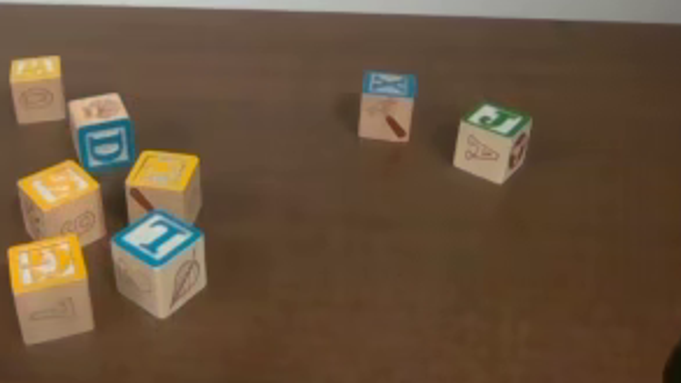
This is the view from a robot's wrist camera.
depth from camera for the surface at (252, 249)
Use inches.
14.8
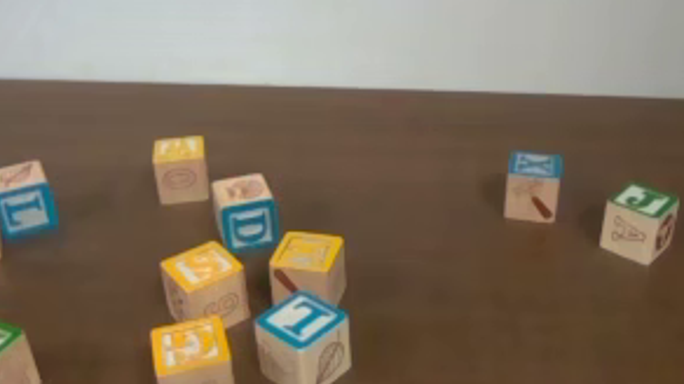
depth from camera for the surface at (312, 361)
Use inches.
12.8
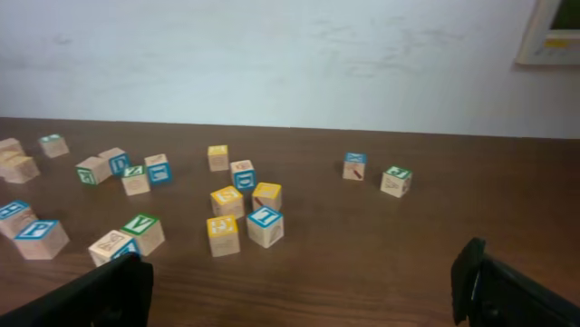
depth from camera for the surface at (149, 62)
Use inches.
23.5
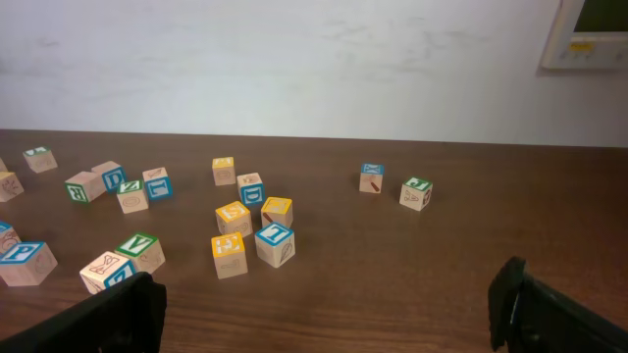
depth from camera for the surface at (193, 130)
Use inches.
25.4
